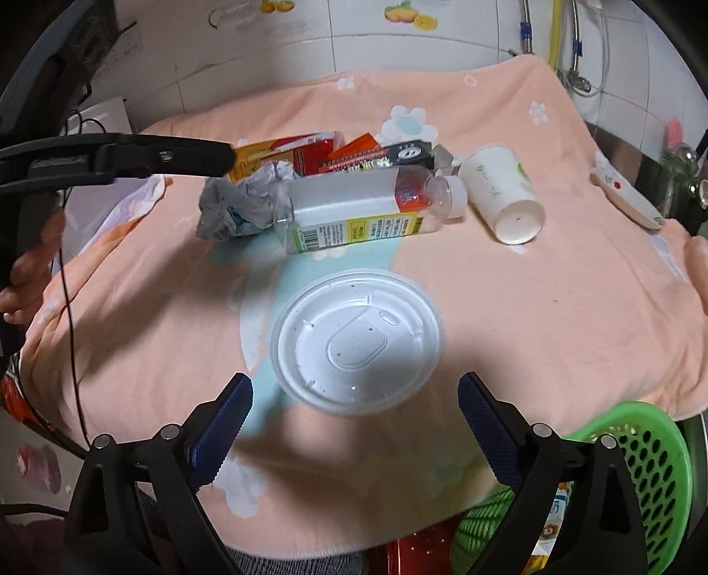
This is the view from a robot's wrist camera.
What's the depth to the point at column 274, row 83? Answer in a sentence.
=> That's 37.6 cm.
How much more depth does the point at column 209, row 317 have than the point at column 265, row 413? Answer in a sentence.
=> Depth difference is 4.7 cm.
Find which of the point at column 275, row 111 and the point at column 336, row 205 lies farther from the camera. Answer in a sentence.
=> The farther one is the point at column 275, row 111.
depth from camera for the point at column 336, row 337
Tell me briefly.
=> 16.5 cm from the camera.
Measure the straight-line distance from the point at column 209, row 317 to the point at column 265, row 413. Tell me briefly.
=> About 9.0 cm apart.
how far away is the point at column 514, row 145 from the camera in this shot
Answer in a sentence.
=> It's 34.4 cm away.
